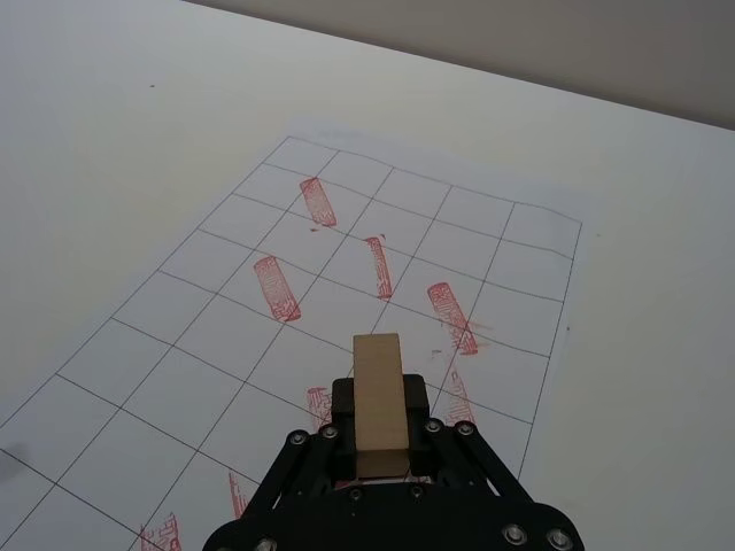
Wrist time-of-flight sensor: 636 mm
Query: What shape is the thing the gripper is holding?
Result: It is a rectangular block.
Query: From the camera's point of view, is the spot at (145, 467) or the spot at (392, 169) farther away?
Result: spot at (392, 169)
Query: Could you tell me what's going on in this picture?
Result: A black robotic gripper holds a tan block above a sheet of paper with a printed grid and several red stamped marks, lying on a white surface.
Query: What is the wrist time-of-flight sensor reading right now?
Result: 636 mm
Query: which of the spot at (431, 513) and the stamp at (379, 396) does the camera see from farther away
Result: stamp at (379, 396)
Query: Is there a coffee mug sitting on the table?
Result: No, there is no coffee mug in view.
